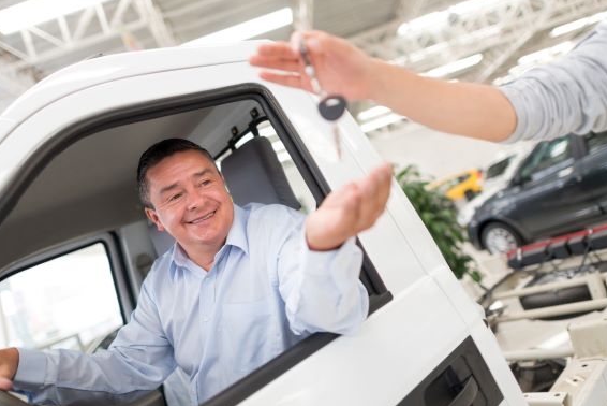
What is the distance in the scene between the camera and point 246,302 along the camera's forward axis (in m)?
1.29

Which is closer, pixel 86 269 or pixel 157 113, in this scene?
pixel 157 113

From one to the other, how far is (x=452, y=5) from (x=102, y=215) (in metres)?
10.6

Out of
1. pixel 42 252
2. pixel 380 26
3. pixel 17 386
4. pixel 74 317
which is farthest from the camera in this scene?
pixel 380 26

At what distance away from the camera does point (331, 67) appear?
0.79 m

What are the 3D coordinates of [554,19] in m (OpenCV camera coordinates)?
(6.25, -4.55, 11.88)

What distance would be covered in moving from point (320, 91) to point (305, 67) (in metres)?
0.06

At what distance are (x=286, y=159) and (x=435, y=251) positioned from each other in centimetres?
49

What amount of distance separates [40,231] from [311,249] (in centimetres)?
160

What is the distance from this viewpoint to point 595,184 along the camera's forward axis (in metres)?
5.45

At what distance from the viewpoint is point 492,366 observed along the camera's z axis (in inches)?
47.3

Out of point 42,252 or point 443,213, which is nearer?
point 42,252

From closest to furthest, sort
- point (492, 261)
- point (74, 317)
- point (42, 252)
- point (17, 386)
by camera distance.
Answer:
point (17, 386)
point (42, 252)
point (74, 317)
point (492, 261)

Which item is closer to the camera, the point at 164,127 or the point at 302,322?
the point at 302,322

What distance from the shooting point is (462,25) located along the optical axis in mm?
11520

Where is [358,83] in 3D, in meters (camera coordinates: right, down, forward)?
(0.10, -0.21, 0.83)

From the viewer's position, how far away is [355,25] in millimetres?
10180

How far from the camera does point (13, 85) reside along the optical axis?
6886 millimetres

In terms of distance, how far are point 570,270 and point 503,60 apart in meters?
12.6

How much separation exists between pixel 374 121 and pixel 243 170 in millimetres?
17037

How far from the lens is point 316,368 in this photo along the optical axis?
961 millimetres

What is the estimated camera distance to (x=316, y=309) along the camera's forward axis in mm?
965

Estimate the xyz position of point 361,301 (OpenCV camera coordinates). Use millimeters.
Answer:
(125, 210, 1024)
